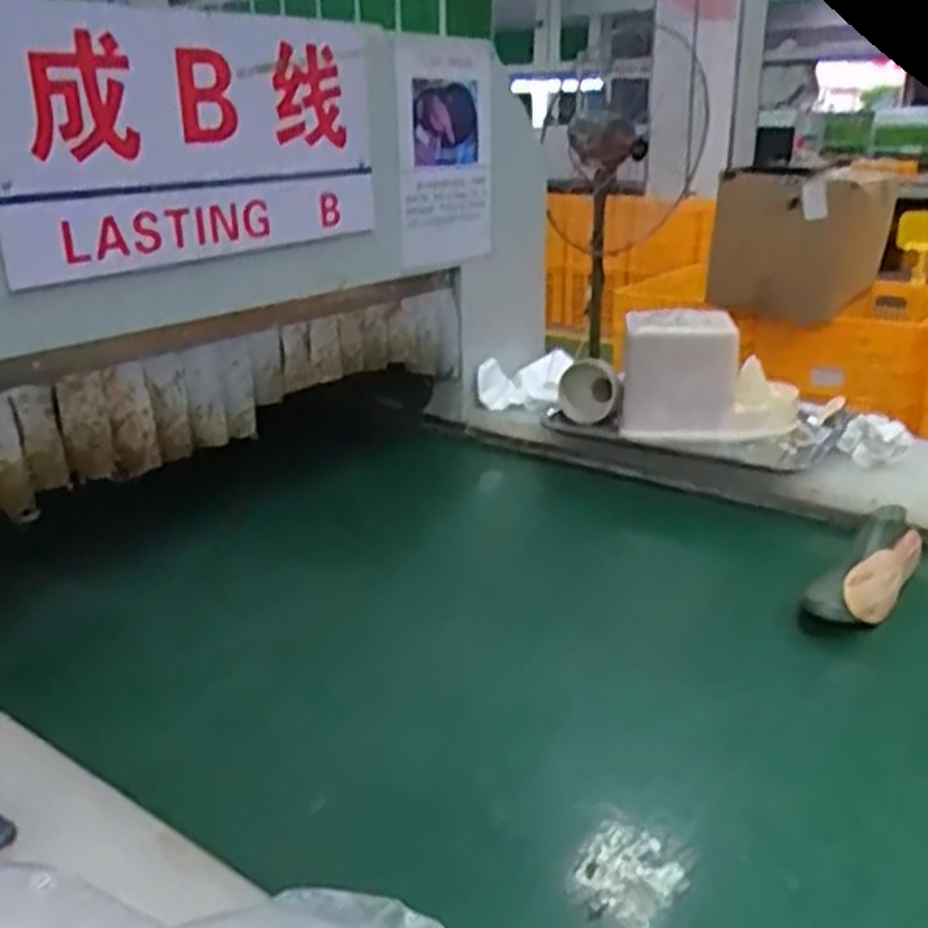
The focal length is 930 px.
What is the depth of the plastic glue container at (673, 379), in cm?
124.9
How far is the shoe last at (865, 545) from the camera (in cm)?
95.3
